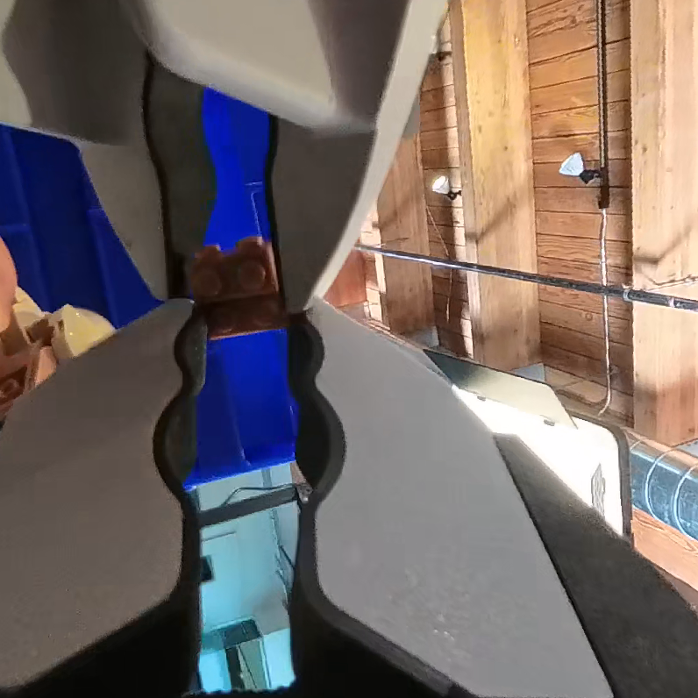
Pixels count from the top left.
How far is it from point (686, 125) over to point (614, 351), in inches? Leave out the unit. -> 51.1
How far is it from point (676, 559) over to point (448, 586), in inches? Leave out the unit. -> 125.1
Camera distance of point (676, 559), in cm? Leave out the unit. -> 291.3
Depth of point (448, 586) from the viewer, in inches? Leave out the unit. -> 3.0
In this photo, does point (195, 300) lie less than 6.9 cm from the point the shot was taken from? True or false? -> false
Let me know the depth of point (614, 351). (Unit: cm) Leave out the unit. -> 383.6
